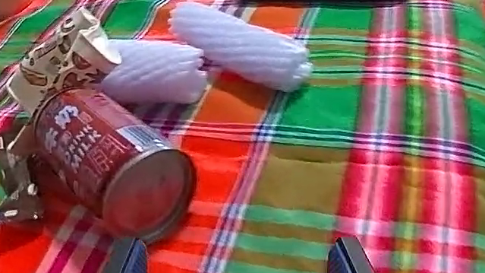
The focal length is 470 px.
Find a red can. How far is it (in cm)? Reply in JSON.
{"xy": [119, 169], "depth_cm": 18.7}
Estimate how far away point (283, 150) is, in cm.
24.2
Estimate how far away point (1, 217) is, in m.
0.233
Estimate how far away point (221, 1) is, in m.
0.386
